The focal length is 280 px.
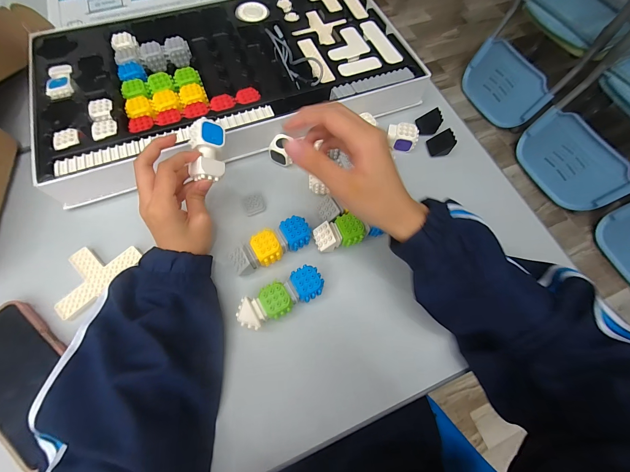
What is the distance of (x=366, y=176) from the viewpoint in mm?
229

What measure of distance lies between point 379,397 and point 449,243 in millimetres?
186

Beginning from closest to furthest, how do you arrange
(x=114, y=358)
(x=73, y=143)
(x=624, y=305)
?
1. (x=114, y=358)
2. (x=73, y=143)
3. (x=624, y=305)

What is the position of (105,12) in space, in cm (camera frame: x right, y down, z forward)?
(-38.9, -41.7, 51.5)

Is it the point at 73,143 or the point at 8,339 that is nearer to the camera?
the point at 8,339

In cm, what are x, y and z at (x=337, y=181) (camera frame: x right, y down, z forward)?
(1.9, -4.6, 23.4)

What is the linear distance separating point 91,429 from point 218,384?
0.10 m

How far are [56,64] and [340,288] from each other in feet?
1.70

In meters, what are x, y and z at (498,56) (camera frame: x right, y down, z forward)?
(0.802, -0.784, 1.211)

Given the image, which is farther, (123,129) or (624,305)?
(624,305)

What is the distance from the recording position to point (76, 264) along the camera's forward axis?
33.4cm

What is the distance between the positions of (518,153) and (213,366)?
1428 mm

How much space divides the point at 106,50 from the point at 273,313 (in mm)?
468

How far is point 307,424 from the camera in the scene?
0.976 feet

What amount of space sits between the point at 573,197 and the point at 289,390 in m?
1.33

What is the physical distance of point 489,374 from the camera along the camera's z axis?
0.923 ft

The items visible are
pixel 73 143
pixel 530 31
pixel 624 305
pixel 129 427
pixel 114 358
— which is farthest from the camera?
pixel 530 31

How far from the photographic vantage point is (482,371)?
0.29 m

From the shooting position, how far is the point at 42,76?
1.265 feet

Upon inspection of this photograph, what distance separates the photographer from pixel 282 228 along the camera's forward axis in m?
0.34

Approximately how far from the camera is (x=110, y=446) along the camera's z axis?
0.717ft

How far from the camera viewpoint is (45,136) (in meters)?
0.35
